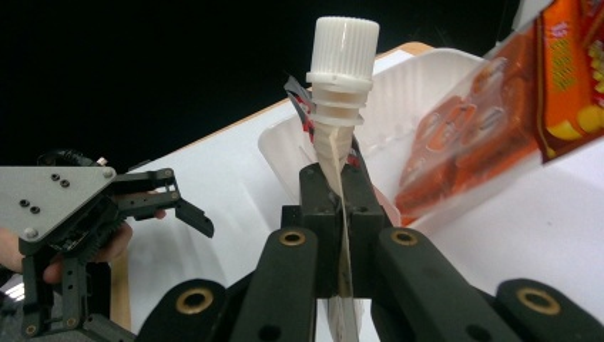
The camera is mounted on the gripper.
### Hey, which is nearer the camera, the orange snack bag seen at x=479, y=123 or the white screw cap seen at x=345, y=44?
The white screw cap

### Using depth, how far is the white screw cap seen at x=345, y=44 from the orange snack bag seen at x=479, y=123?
18.3 centimetres

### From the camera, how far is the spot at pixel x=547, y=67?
19.4 centimetres

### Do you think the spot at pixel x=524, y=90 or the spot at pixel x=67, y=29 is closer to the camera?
The spot at pixel x=524, y=90

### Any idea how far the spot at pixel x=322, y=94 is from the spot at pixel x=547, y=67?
18.5 centimetres

